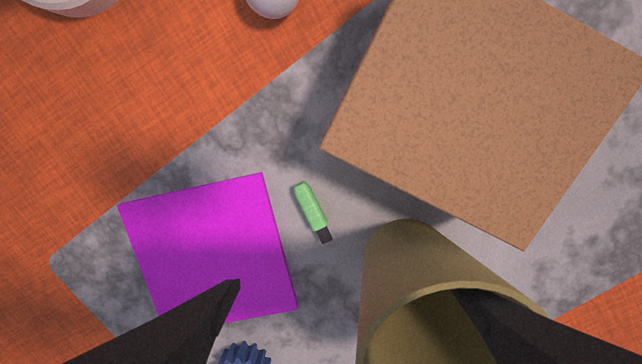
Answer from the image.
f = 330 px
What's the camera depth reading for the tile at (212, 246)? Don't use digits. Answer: Two hundred forty-four millimetres
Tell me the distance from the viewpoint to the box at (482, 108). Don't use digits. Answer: One hundred fifty-four millimetres
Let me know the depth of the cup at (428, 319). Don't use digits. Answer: Two hundred twenty-one millimetres
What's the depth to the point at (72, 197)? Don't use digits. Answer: Two hundred forty-seven millimetres
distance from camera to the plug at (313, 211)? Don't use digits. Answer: Two hundred twenty-eight millimetres
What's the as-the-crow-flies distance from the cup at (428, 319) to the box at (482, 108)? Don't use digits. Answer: One hundred forty-four millimetres
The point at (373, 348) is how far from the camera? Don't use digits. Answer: One hundred eighty millimetres
